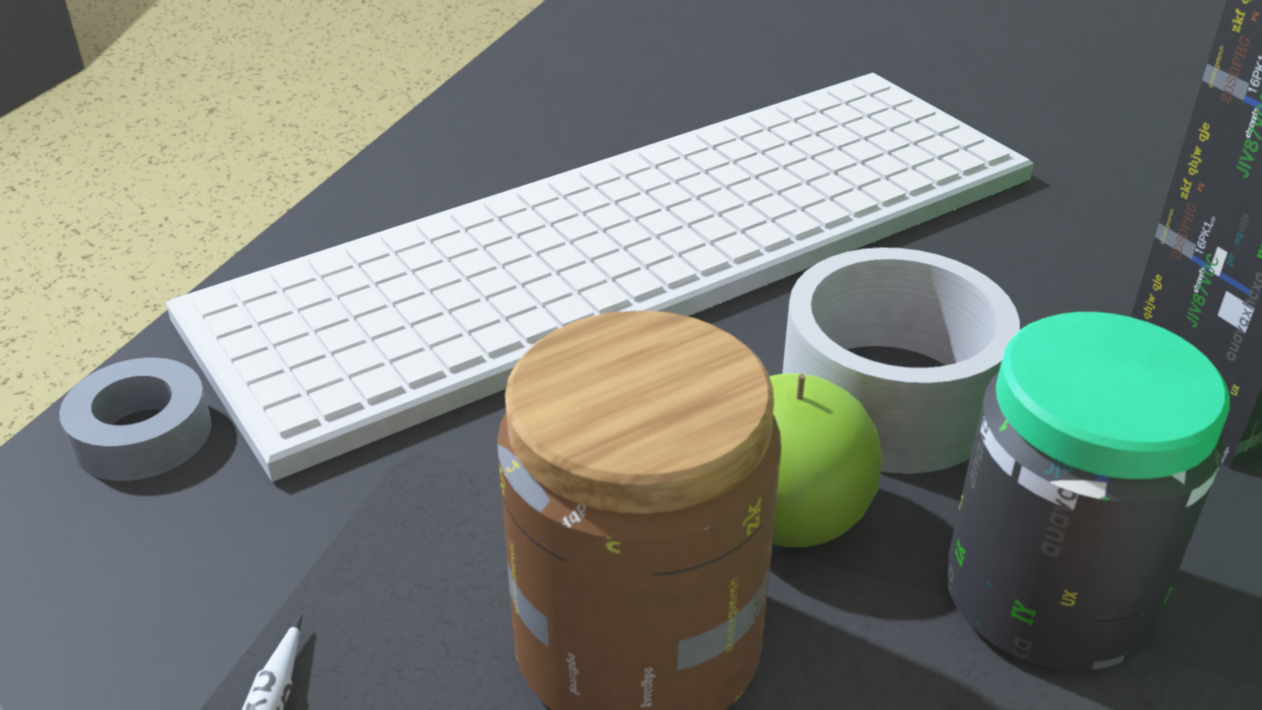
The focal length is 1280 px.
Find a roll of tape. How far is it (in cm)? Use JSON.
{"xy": [143, 440], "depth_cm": 50.8}
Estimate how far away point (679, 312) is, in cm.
59.8
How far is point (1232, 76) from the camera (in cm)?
46.5
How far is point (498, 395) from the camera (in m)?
0.559
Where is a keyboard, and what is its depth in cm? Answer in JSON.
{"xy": [571, 258], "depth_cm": 61.4}
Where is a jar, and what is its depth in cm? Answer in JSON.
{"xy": [1084, 487], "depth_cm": 38.9}
